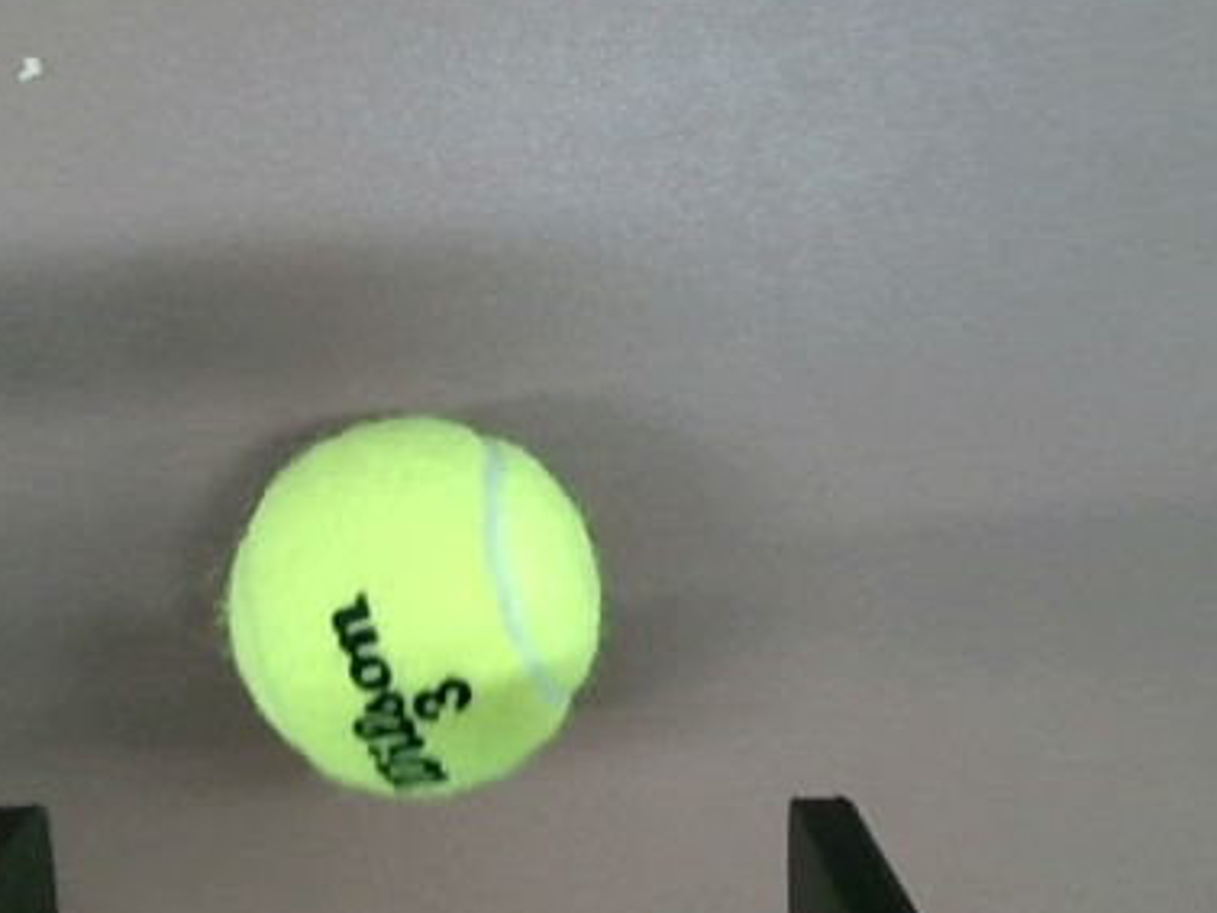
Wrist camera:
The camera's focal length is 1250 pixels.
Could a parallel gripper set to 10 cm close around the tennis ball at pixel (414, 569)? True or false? True
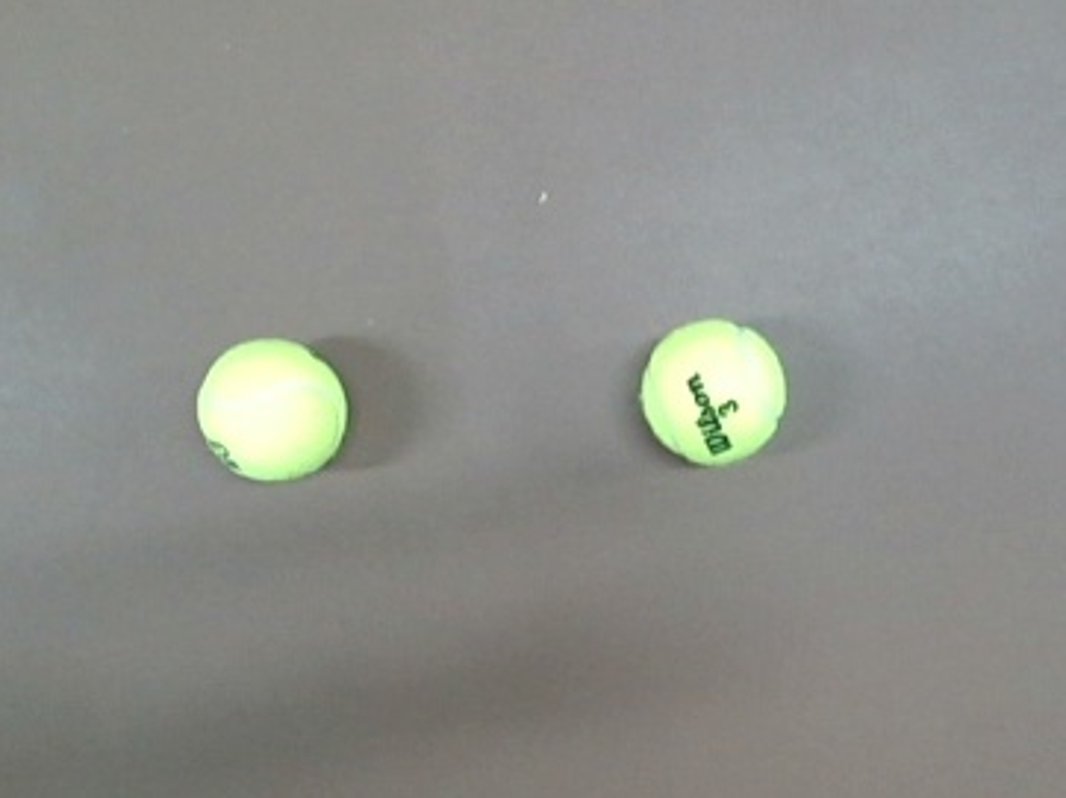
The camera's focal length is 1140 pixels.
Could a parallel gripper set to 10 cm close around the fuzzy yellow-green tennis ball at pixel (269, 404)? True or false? True
